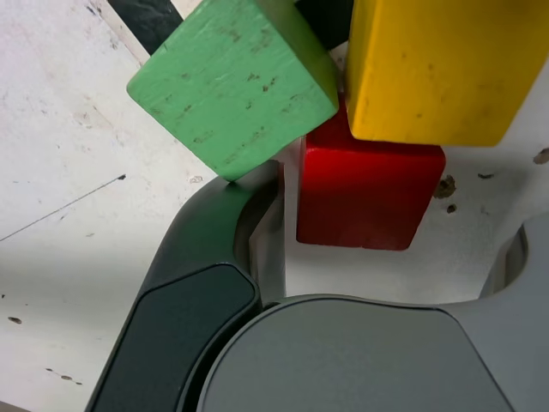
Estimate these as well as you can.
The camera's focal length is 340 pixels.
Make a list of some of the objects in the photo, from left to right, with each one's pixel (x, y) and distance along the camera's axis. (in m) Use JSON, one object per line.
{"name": "green block", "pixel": [238, 81], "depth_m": 0.081}
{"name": "red block", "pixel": [354, 192], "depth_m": 0.098}
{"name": "yellow block", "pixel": [452, 72], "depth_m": 0.074}

